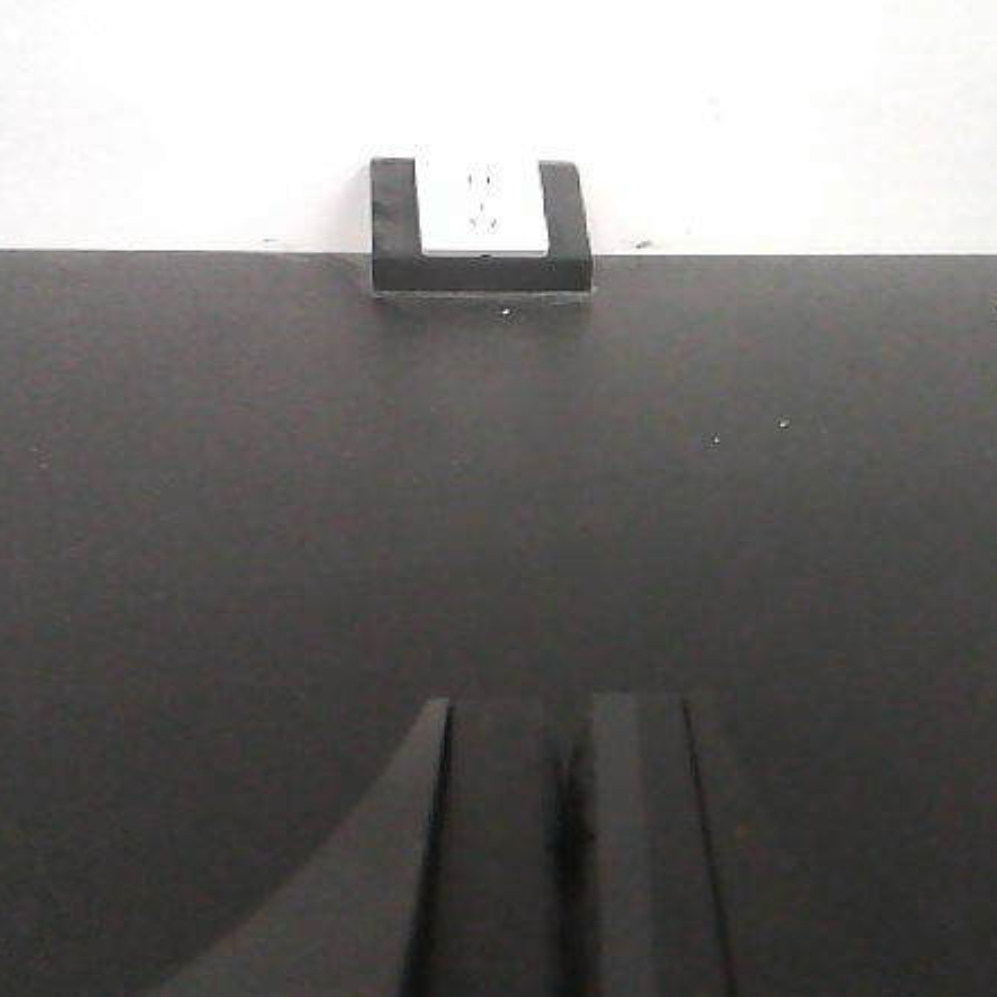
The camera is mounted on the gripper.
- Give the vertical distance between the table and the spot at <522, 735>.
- Roughly 16.7 centimetres
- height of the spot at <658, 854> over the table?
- Roughly 17.1 centimetres
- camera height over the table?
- Roughly 24.0 centimetres
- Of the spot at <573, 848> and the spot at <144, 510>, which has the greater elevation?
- The spot at <573, 848>
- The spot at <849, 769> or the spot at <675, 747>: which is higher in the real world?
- The spot at <675, 747>
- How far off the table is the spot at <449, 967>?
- Roughly 17.0 centimetres
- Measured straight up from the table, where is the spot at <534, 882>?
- Roughly 16.9 centimetres
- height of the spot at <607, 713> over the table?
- Roughly 16.9 centimetres
